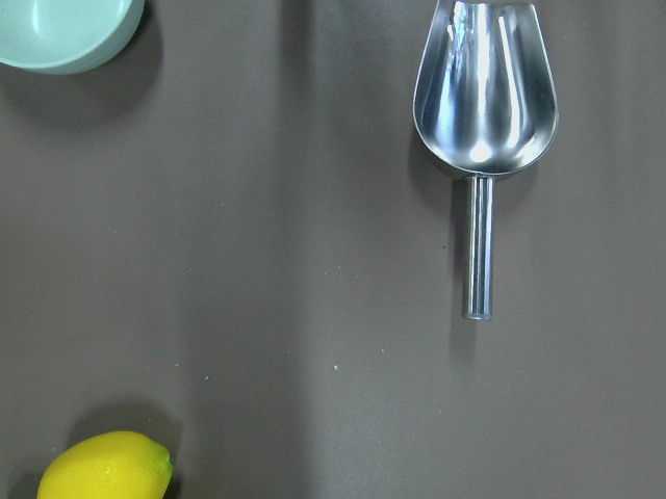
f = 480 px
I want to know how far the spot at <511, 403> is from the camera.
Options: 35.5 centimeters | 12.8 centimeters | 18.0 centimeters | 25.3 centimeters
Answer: 35.5 centimeters
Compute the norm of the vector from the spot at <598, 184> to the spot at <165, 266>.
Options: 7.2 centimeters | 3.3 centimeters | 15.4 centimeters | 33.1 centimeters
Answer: 33.1 centimeters
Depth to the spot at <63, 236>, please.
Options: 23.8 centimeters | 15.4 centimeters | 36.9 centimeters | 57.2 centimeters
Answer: 36.9 centimeters
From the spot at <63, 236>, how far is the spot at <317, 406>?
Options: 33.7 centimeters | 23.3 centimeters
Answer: 23.3 centimeters
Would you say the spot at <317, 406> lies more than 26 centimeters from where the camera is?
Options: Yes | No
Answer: Yes
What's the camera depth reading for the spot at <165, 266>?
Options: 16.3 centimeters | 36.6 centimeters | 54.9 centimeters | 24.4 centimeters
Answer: 36.6 centimeters
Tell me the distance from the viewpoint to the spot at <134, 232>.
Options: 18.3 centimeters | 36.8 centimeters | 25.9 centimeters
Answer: 36.8 centimeters
